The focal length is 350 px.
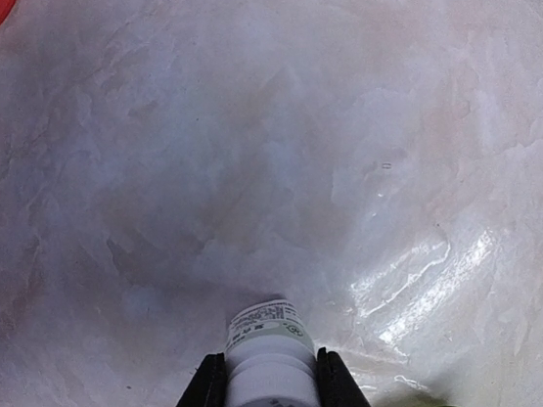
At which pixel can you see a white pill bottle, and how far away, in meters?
[265, 334], 0.095 meters

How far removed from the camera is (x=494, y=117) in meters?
0.11

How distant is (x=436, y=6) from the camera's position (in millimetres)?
111

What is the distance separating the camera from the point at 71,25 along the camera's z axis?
11.8 cm

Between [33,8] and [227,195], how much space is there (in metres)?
0.13

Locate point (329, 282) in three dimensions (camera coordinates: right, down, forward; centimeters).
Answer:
(2.1, 2.8, 12.2)

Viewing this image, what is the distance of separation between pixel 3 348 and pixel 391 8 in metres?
0.24

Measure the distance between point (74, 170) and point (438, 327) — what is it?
0.522ft

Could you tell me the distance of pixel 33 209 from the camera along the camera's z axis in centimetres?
12.6

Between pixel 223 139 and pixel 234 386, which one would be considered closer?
pixel 234 386

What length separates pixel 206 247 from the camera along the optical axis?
4.85 inches

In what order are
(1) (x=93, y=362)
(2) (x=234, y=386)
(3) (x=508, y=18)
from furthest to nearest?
(1) (x=93, y=362) > (3) (x=508, y=18) > (2) (x=234, y=386)

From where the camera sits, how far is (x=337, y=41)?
0.376ft

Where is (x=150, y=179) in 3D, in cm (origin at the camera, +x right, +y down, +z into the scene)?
(-4.5, -0.9, 12.2)

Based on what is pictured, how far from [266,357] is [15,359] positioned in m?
0.15

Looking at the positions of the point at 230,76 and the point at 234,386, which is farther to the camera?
the point at 230,76

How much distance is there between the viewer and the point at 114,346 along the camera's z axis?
0.13 metres

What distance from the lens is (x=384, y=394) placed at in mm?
125
